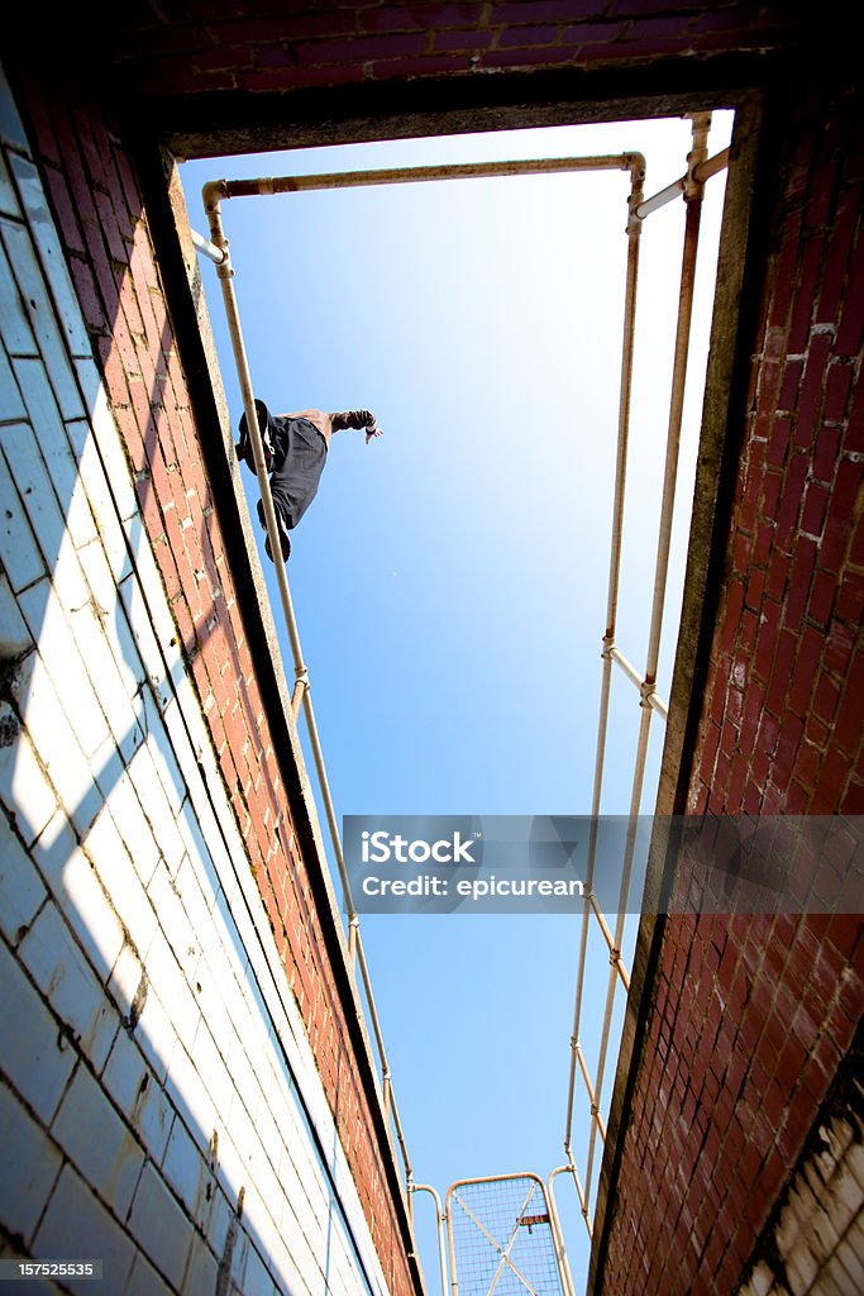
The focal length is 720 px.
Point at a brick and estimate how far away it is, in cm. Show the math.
Position in the image: (68, 984)
Edges: (37, 919), (105, 1058)
Apparent size = √((105 - 37)² + (1058 - 919)²) = 155 px
Physical size ≈ 19.9 cm
Depth = focal length × physical size / apparent size = 720 × 19.9 / 155 = 92.4 cm
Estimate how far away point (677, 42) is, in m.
1.158
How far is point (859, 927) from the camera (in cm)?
115.0
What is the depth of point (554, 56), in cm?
116.8
